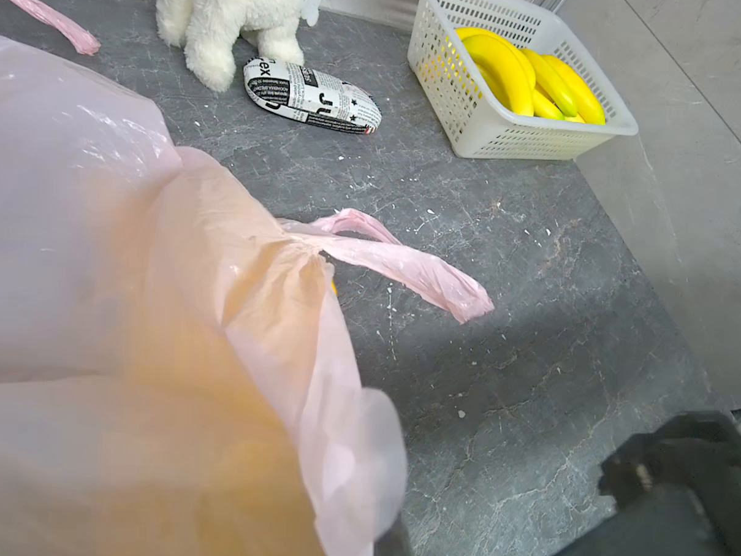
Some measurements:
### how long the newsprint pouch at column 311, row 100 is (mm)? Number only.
157

